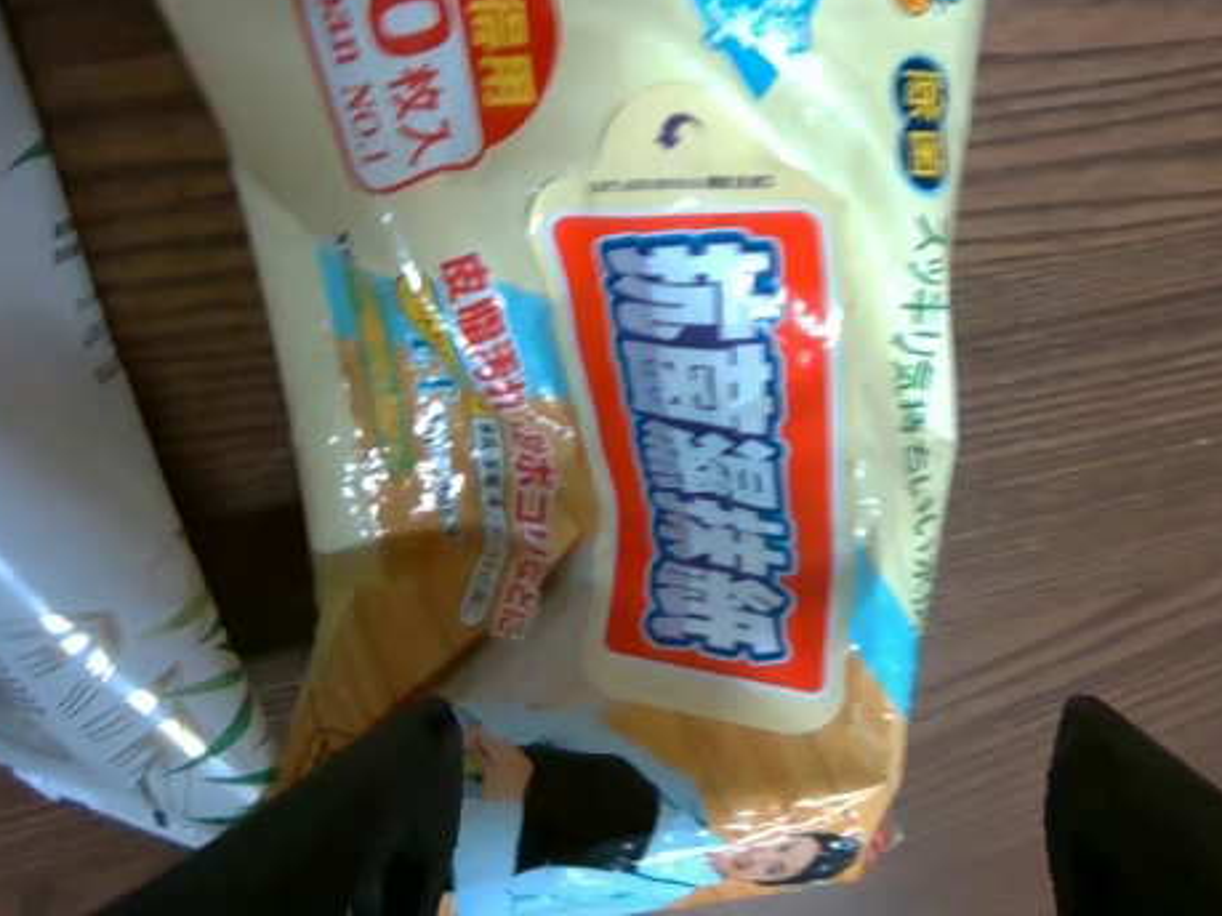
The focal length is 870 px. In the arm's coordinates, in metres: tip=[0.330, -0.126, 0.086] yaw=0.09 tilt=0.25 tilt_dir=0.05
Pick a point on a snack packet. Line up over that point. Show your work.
Snack packet: pixel (54, 624)
Where the gripper would land: (643, 471)
Gap right in the image ~ -0.086 m
Gap up in the image ~ -0.005 m
Image right, in the arm's axes = (cos(yaw), sin(yaw)) = (cos(0.09), sin(0.09)) = (0.996, 0.090)
Image up, in the arm's axes = (-sin(yaw), cos(yaw)) = (-0.090, 0.996)
Move = gap right * image right + gap up * image up = -0.086 * (0.996, 0.090) + (-0.005) * (-0.090, 0.996) = (-0.085, -0.013) m
Target = tip + move = (0.330, -0.126) + (-0.085, -0.013) = (0.245, -0.139) m
Distance to move = sqrt((-0.085)**2 + (-0.013)**2) = 0.086 m
Already lined up (within 0.02 m)? 0.086 >= 0.02, so no
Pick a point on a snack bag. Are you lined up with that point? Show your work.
Snack bag: pixel (597, 161)
Where the gripper would land: (643, 471)
Gap right in the image ~ -0.004 m
Gap up in the image ~ 0.053 m
Image right, in the arm's axes = (cos(yaw), sin(yaw)) = (cos(0.09), sin(0.09)) = (0.996, 0.090)
Image up, in the arm's axes = (-sin(yaw), cos(yaw)) = (-0.090, 0.996)
Move = gap right * image right + gap up * image up = -0.004 * (0.996, 0.090) + 0.053 * (-0.090, 0.996) = (-0.009, 0.052) m
Target = tip + move = (0.330, -0.126) + (-0.009, 0.052) = (0.321, -0.074) m
Distance to move = sqrt((-0.009)**2 + 0.052**2) = 0.053 m
Lined up (within 0.02 m)? 0.053 >= 0.02, so no
